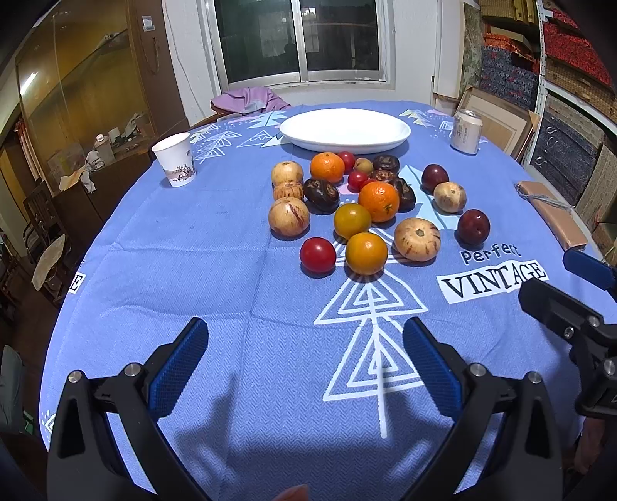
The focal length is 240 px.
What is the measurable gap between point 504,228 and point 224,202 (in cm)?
38.9

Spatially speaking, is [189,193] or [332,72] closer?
[189,193]

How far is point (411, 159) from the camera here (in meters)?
0.363

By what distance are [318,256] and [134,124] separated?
1.564m

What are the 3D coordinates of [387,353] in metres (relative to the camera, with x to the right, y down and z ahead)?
(0.060, 0.072, 0.154)

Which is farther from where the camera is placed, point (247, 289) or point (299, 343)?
point (247, 289)

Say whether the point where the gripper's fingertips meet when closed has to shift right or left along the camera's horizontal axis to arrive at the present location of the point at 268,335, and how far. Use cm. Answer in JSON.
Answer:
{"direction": "left", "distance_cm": 2.8}

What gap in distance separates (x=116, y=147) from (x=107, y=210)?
420 millimetres

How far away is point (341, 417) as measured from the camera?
0.128 m

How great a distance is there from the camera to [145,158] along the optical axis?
88.4 cm

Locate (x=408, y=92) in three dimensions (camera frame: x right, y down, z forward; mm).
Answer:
(698, -1083, 1208)

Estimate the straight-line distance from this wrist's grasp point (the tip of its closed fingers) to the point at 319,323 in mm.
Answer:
55

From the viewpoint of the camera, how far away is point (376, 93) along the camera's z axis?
1237 millimetres

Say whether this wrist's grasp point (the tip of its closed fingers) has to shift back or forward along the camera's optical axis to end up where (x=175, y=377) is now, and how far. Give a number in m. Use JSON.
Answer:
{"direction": "back", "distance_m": 0.060}

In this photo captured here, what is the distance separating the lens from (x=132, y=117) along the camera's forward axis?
97.3 centimetres

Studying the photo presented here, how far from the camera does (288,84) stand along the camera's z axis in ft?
4.124

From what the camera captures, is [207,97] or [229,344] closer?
[229,344]

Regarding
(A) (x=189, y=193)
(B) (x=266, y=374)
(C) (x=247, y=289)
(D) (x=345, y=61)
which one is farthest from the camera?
(D) (x=345, y=61)

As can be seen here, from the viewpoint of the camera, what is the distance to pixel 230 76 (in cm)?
121.5

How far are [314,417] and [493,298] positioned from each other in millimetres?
185

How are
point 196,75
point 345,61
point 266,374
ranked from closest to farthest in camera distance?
1. point 266,374
2. point 196,75
3. point 345,61

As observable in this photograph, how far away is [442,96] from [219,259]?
176.4 centimetres

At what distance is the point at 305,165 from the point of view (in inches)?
14.31

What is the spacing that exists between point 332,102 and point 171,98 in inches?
40.12

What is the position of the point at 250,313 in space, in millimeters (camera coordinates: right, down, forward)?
(-45, 50, 191)

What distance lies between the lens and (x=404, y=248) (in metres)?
0.203

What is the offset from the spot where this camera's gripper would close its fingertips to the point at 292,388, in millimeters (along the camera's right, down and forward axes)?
(-8, 59, 15)
